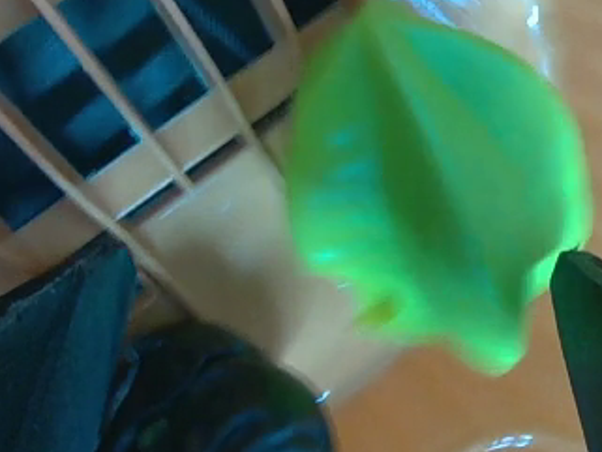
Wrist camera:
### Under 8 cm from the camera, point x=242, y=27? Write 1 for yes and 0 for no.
0

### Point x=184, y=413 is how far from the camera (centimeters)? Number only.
14.5

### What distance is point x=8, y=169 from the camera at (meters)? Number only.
0.133

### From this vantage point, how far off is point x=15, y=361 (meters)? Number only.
0.106

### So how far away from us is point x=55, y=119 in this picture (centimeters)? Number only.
13.3

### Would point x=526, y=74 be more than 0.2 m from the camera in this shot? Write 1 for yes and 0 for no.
0

